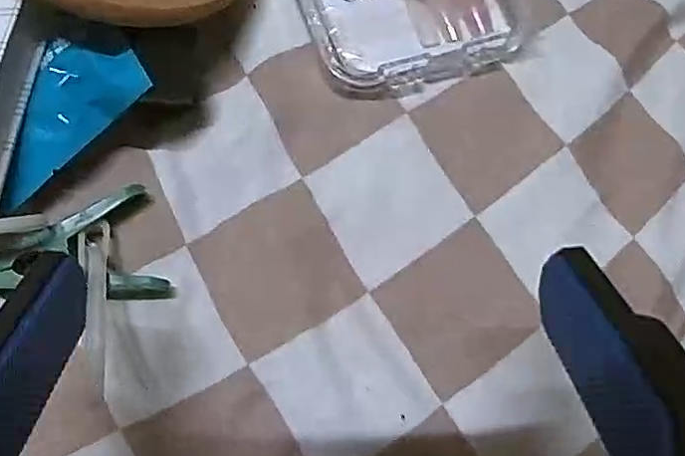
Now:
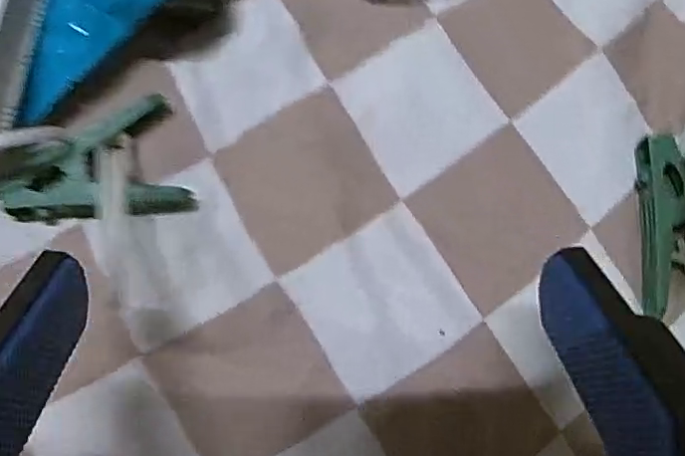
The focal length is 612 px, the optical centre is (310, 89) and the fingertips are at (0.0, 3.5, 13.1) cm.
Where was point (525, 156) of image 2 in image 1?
[489, 251]
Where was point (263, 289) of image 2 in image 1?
[235, 373]
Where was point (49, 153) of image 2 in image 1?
[32, 238]
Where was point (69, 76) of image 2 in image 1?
[51, 164]
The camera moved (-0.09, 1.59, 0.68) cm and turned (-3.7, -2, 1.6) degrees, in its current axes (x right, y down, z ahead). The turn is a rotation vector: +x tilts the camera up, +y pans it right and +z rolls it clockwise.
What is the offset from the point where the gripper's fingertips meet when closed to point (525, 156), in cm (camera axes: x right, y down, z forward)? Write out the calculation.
Same point in image 1: (489, 251)
Lens distortion: too large to triangulate
Estimated depth ≈ 16.2 cm
Right of the camera ≈ 6.0 cm
Down from the camera ≈ 1.9 cm
Offset = (right, down, depth) − fingertips = (6.0, 1.9, 16.2) − (0.0, 3.5, 13.1) = (6.0, -1.6, 3.1) cm
Is that point where the fingertips would close? no
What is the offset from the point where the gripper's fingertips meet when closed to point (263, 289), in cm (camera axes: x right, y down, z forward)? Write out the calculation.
Same point in image 1: (235, 373)
Lens distortion: too large to triangulate
Estimated depth ≈ 14.6 cm
Right of the camera ≈ -1.2 cm
Down from the camera ≈ 5.0 cm
Offset = (right, down, depth) − fingertips = (-1.2, 5.0, 14.6) − (0.0, 3.5, 13.1) = (-1.2, 1.5, 1.5) cm
Is that point where the fingertips would close? no
